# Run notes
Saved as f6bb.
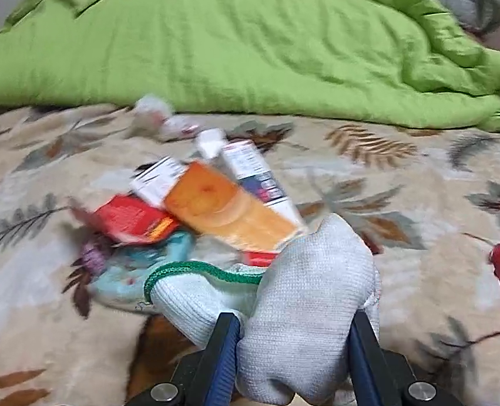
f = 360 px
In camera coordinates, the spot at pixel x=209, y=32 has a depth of 57.7 cm.
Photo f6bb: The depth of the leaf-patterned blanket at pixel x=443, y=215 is 35.5 cm.
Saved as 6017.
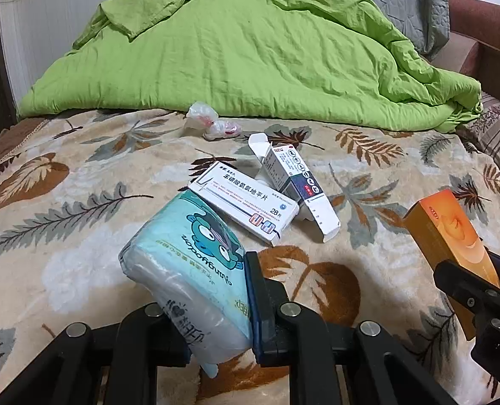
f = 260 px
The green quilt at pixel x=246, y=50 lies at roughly 51.8 cm from the camera.
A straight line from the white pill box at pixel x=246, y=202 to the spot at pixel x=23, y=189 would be 32.0 cm long.
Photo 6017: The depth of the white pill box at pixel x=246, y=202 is 26.8 cm.
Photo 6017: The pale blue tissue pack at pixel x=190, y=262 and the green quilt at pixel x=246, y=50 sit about 56.7 cm from each other.
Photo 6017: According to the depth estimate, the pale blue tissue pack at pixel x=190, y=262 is 8.0 cm from the camera.
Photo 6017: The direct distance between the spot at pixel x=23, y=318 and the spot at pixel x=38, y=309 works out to 1.9 cm.
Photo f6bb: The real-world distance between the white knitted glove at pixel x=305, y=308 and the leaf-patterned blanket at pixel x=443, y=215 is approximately 31.4 cm.
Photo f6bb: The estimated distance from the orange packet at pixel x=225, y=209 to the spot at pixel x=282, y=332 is 17.5 cm.
